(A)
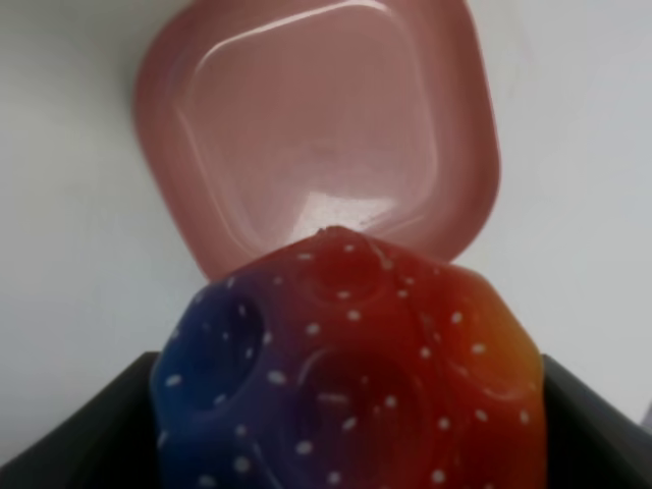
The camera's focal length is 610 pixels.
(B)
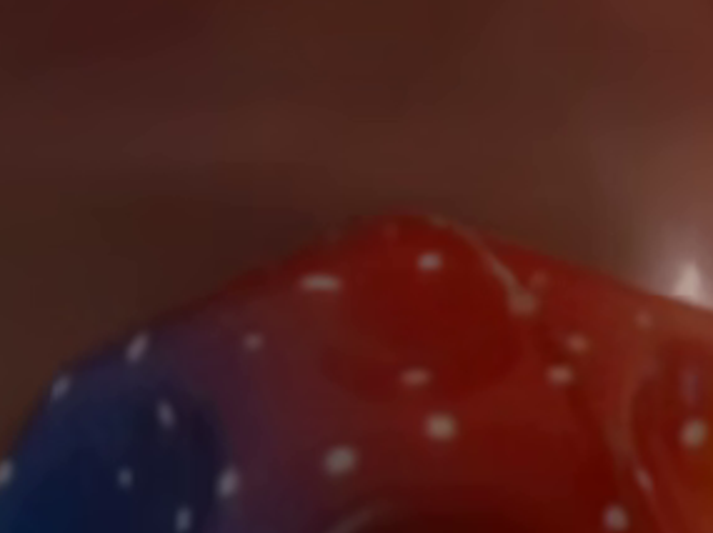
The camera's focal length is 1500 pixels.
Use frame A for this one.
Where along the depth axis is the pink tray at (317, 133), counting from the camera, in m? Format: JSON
{"estimate_m": 0.253}

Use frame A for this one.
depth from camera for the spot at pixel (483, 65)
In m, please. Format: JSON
{"estimate_m": 0.257}

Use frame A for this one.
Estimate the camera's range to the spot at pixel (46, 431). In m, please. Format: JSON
{"estimate_m": 0.271}

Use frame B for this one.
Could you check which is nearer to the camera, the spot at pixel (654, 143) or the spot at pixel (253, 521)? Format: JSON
{"estimate": "spot at pixel (253, 521)"}

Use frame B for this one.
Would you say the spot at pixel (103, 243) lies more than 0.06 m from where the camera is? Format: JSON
{"estimate": true}

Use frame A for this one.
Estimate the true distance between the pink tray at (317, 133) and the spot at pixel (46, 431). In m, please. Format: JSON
{"estimate_m": 0.175}

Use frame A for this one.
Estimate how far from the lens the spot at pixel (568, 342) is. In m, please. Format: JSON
{"estimate_m": 0.318}

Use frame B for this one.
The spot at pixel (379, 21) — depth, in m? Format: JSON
{"estimate_m": 0.132}

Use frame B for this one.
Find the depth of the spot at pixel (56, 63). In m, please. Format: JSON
{"estimate_m": 0.131}

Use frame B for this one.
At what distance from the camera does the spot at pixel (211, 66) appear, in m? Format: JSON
{"estimate_m": 0.133}

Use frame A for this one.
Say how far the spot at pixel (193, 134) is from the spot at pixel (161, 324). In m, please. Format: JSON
{"estimate_m": 0.083}

